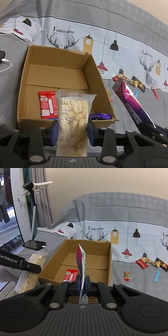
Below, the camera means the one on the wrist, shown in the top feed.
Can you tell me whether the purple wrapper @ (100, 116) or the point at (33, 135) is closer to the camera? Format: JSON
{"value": "point at (33, 135)"}
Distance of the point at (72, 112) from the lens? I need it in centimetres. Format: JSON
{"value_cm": 13.6}
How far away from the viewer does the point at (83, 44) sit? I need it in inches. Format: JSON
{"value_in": 27.3}
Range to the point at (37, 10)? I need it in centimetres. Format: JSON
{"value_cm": 58.5}
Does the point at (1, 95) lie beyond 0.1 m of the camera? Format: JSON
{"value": true}
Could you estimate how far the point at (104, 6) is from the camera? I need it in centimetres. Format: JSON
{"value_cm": 64.9}
